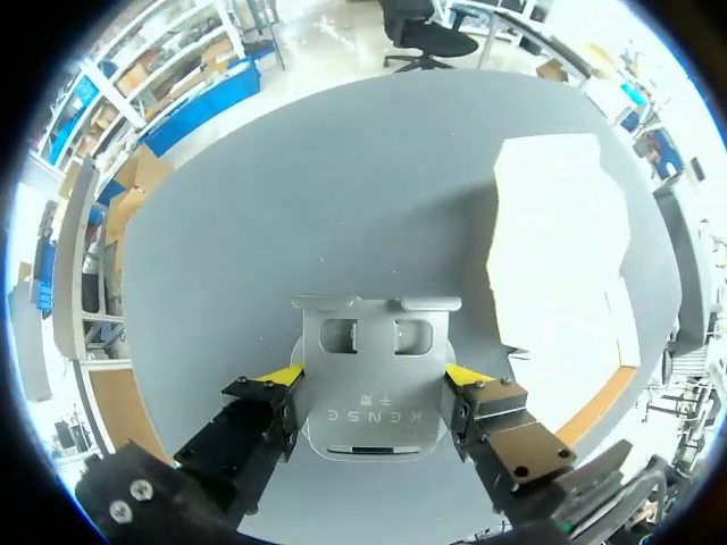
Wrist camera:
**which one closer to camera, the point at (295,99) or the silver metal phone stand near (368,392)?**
The silver metal phone stand near (368,392).

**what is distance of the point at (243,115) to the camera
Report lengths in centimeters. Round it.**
Approx. 122 centimeters.

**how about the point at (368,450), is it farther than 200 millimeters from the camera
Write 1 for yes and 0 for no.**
0

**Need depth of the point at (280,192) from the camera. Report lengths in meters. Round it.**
Approx. 0.26 meters.

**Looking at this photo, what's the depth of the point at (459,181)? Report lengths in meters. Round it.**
Approx. 0.25 meters.

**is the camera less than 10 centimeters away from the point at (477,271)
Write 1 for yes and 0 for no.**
0

